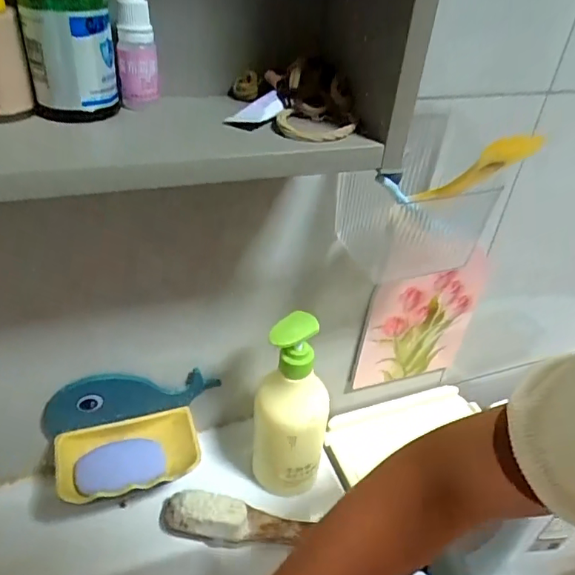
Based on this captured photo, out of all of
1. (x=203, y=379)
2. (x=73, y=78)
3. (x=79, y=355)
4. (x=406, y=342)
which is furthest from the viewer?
(x=406, y=342)

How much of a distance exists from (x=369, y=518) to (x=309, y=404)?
0.379 feet

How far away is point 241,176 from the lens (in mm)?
269

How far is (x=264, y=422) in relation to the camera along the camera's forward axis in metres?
0.473

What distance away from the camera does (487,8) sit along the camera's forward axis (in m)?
0.336

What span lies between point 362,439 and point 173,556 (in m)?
0.271

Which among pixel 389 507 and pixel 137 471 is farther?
pixel 137 471

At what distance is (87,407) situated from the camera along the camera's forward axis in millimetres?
474

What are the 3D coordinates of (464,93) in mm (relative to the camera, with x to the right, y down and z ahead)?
(145, -158, 413)

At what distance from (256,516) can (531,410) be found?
12.09 inches

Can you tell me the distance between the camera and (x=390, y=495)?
0.370 metres

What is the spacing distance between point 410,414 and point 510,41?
1.488 ft

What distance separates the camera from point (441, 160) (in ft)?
1.548

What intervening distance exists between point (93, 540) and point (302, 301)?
1.009 ft

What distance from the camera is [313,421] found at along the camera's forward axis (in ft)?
1.505

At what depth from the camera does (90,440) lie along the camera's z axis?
490 mm

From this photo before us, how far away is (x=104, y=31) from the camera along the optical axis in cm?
26.7

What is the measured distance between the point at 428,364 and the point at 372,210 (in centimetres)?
30.1

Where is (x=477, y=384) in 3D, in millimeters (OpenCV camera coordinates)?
(285, 146, 758)

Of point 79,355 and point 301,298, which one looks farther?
point 301,298

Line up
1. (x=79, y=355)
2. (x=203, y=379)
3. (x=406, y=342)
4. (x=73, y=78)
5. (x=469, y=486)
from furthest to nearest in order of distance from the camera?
(x=406, y=342), (x=203, y=379), (x=79, y=355), (x=469, y=486), (x=73, y=78)

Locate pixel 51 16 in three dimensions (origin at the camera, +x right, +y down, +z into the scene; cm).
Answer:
(-11.6, -13.3, 24.8)

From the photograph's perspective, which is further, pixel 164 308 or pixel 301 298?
pixel 301 298
